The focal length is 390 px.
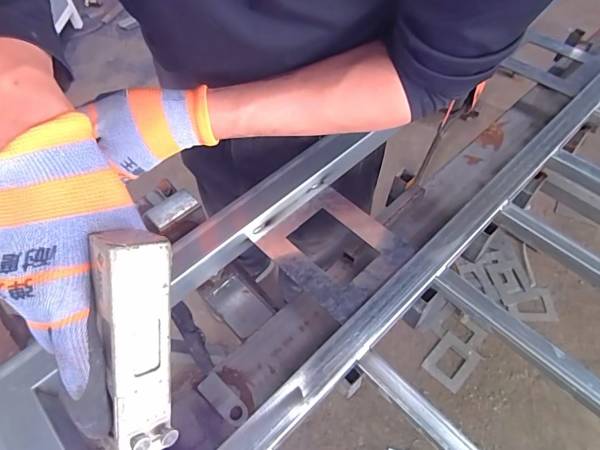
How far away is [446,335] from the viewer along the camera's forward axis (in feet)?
3.90

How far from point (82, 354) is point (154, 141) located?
0.20 meters

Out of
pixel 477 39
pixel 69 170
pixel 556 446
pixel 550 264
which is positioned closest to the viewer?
pixel 69 170

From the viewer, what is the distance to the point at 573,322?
4.161 feet

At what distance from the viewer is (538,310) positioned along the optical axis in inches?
48.70

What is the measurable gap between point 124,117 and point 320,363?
27.3 centimetres

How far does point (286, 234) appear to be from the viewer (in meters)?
0.44

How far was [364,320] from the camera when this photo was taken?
0.36 metres

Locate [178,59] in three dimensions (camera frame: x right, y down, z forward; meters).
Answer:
(-0.107, -0.145, 0.350)

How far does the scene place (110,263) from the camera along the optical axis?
7.97 inches

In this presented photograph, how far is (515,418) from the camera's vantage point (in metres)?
1.06

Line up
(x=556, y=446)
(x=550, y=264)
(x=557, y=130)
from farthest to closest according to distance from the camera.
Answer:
(x=550, y=264)
(x=556, y=446)
(x=557, y=130)

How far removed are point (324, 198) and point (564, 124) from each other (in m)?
0.33

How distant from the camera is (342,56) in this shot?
1.209ft

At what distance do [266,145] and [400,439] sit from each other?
91.1 cm

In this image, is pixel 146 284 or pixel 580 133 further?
pixel 580 133

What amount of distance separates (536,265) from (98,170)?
147.1 centimetres

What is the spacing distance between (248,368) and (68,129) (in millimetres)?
283

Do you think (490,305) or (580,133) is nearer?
(490,305)

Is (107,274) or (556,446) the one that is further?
(556,446)

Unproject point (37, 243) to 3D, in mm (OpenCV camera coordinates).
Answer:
(-142, 11, 212)

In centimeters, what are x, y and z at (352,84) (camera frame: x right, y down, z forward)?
(4.9, -12.8, 36.2)

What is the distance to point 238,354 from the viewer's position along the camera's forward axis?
1.367 ft
